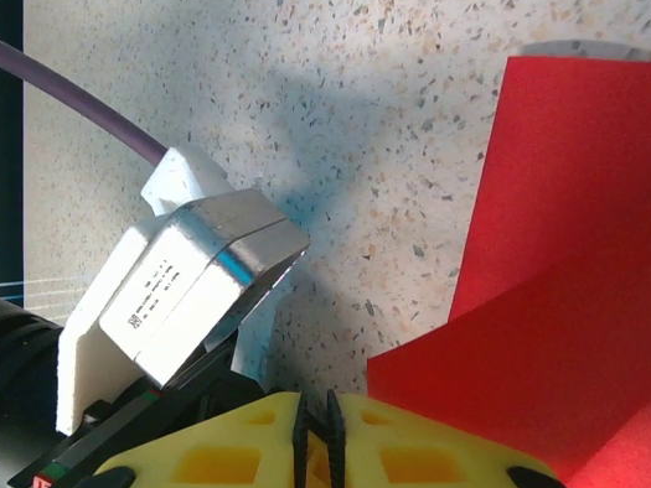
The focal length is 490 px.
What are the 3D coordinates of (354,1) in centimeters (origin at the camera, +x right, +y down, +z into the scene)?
(0.9, -7.7, 15.2)

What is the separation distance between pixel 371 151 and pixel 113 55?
0.239m

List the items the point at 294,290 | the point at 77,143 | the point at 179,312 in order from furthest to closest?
the point at 77,143 → the point at 294,290 → the point at 179,312

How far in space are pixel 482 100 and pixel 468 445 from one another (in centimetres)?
8.6

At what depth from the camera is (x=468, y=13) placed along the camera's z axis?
0.405 feet

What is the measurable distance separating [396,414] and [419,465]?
0.39 inches

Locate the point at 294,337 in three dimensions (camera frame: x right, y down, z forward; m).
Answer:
(-0.012, 0.035, 0.184)

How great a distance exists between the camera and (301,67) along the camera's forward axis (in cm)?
17.2

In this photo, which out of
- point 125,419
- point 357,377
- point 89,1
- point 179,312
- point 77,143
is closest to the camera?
point 179,312

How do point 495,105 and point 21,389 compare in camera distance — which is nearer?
point 495,105

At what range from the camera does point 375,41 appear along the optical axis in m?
0.147

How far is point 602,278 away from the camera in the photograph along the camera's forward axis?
10.2cm

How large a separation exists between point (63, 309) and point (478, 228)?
1.366 feet

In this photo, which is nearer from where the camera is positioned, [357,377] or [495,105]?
[495,105]

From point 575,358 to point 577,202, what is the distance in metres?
0.034

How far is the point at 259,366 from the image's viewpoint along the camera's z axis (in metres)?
0.203

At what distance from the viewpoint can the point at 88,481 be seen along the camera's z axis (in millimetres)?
60

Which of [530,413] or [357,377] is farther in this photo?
[357,377]

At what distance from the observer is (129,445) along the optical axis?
122 millimetres

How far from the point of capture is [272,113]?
0.186 meters

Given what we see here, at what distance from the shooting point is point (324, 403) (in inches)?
6.84

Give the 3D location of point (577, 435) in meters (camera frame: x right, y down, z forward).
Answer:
(0.055, 0.042, 0.108)

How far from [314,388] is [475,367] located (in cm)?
6.9
